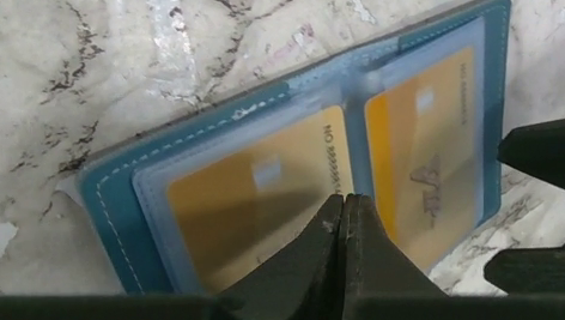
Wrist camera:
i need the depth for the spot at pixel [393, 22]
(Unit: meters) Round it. Roughly 0.16 meters.
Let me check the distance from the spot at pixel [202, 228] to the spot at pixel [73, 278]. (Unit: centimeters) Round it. Roughly 3 centimeters.
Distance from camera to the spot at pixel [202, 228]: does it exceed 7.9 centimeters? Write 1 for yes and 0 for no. 1
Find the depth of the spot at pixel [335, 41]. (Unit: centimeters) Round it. Roughly 15 centimeters.
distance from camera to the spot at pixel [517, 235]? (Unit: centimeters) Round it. Roughly 28 centimeters.
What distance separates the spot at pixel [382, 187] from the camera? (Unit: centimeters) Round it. Roughly 17 centimeters.
